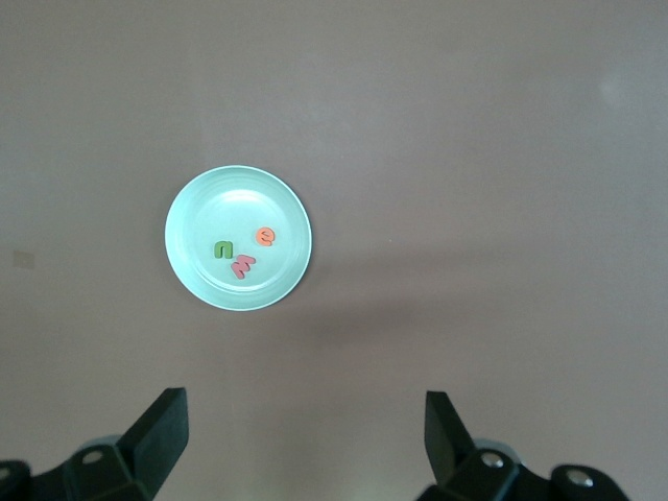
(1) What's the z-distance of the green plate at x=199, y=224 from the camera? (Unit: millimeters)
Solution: Roughly 565 millimeters.
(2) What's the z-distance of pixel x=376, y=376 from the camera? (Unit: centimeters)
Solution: Pixel x=376, y=376 sits about 60.1 centimeters away.
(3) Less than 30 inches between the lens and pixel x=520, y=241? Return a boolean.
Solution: true
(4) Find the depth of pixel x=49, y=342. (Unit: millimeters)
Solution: Maybe 598 millimeters.
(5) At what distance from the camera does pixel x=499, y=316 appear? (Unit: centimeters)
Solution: The camera is 58.5 centimeters from pixel x=499, y=316.
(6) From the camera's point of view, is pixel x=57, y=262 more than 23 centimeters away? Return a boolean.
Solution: true
